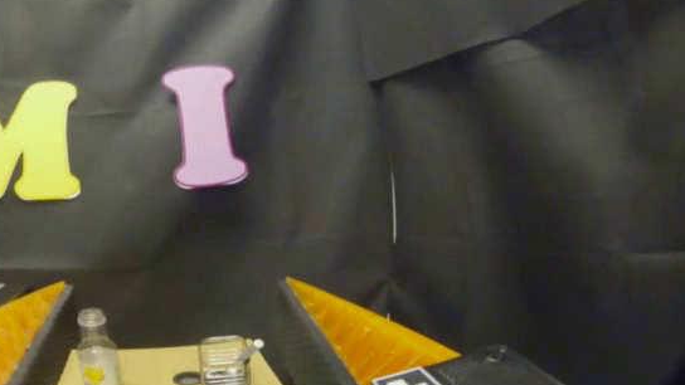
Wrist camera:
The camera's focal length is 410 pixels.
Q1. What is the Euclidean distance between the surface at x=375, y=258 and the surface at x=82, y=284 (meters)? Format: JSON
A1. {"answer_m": 0.688}

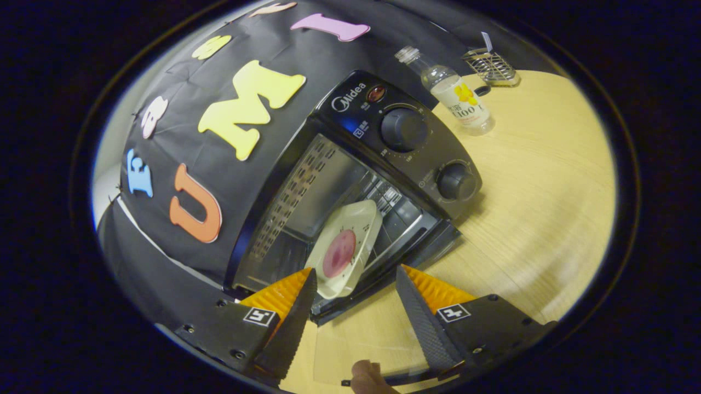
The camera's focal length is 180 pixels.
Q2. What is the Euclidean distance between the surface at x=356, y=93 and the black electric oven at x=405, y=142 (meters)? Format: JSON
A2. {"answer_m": 0.051}

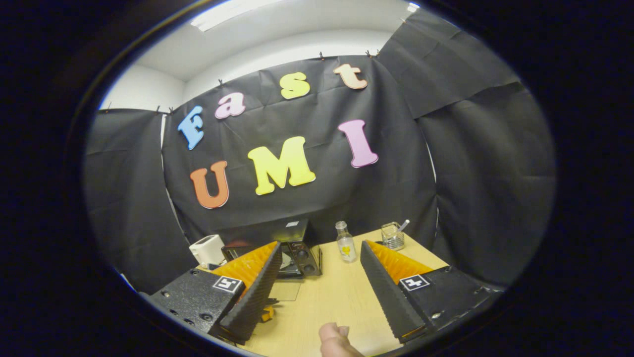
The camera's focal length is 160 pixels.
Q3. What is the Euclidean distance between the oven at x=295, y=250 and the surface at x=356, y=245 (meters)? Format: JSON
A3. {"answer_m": 0.339}

